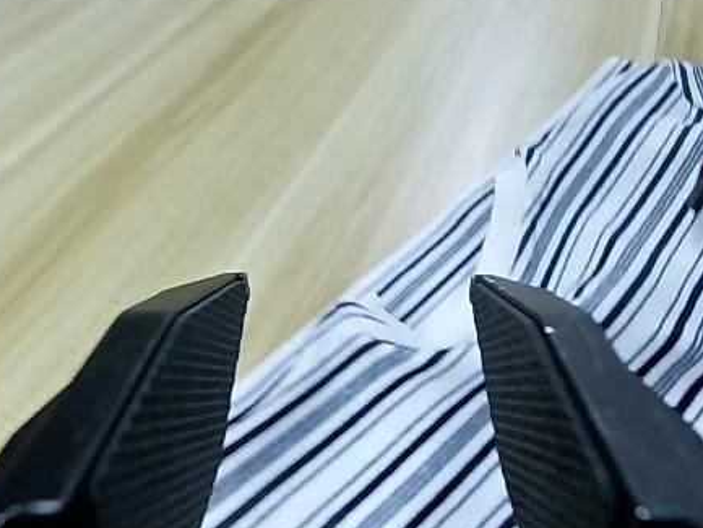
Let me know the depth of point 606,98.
27.7 centimeters.
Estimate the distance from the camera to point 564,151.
25.4 centimeters.
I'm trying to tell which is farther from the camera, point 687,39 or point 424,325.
Point 687,39.
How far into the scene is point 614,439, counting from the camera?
5.3 centimeters.
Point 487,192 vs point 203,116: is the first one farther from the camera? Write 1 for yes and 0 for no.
0
